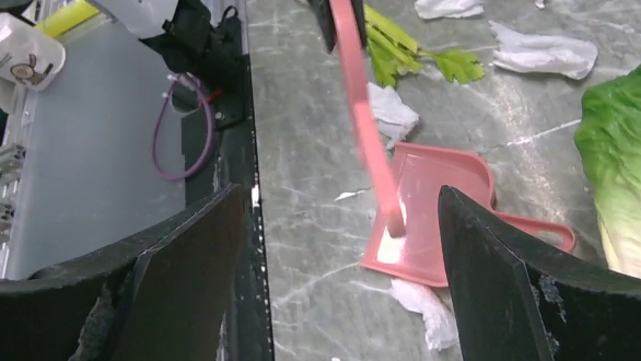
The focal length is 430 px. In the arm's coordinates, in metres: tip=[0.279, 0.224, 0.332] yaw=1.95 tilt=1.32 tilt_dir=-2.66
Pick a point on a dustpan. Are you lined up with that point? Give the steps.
Dustpan: at (410, 256)
Going straight down, the gripper lands at: (474, 287)
Gap right in the picture: about -0.061 m
Gap up in the picture: about 0.034 m
Picture right, in the arm's axes = (cos(yaw), sin(yaw)) = (cos(1.95), sin(1.95)) = (-0.370, 0.929)
Picture up, in the arm's axes = (-sin(yaw), cos(yaw)) = (-0.929, -0.370)
Move = gap right * picture right + gap up * picture up = -0.061 * (-0.370, 0.929) + 0.034 * (-0.929, -0.370) = (-0.009, -0.069) m
Goal = tip + move = (0.279, 0.224) + (-0.009, -0.069) = (0.270, 0.155) m
Distance to move = sqrt((-0.009)^2 + (-0.069)^2) = 0.070 m
Lined up (within 0.02 m)? 0.070 >= 0.02, so no
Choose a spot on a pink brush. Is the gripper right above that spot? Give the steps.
Pink brush: at (372, 152)
Going straight down, the gripper lands at: (474, 287)
Gap right in the picture: about -0.002 m
Gap up in the picture: about 0.033 m
Picture right, in the arm's axes = (cos(yaw), sin(yaw)) = (cos(1.95), sin(1.95)) = (-0.370, 0.929)
Picture up, in the arm's axes = (-sin(yaw), cos(yaw)) = (-0.929, -0.370)
Move = gap right * picture right + gap up * picture up = -0.002 * (-0.370, 0.929) + 0.033 * (-0.929, -0.370) = (-0.030, -0.014) m
Goal = tip + move = (0.279, 0.224) + (-0.030, -0.014) = (0.249, 0.210) m
Distance to move = sqrt((-0.030)^2 + (-0.014)^2) = 0.033 m
Lined up (within 0.02 m)? 0.033 >= 0.02, so no
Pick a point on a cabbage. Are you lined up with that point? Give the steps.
Cabbage: at (637, 130)
Going straight down, the gripper lands at: (474, 287)
Gap right in the picture: about 0.133 m
Gap up in the picture: about 0.075 m
Picture right, in the arm's axes = (cos(yaw), sin(yaw)) = (cos(1.95), sin(1.95)) = (-0.370, 0.929)
Picture up, in the arm's axes = (-sin(yaw), cos(yaw)) = (-0.929, -0.370)
Move = gap right * picture right + gap up * picture up = 0.133 * (-0.370, 0.929) + 0.075 * (-0.929, -0.370) = (-0.119, 0.096) m
Goal = tip + move = (0.279, 0.224) + (-0.119, 0.096) = (0.160, 0.320) m
Distance to move = sqrt((-0.119)^2 + 0.096^2) = 0.153 m
Lined up (within 0.02 m)? 0.153 >= 0.02, so no
